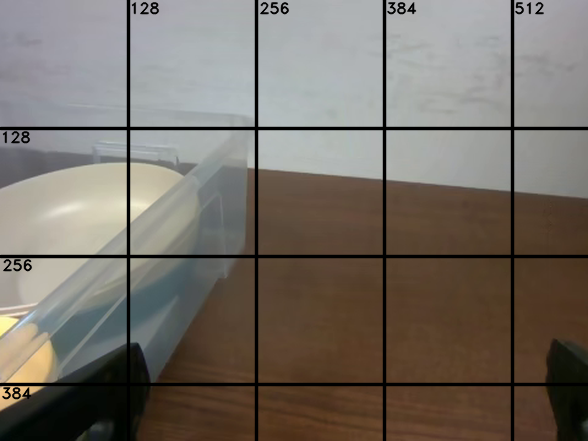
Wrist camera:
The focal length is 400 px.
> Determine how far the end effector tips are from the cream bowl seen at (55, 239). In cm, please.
38.9 centimeters
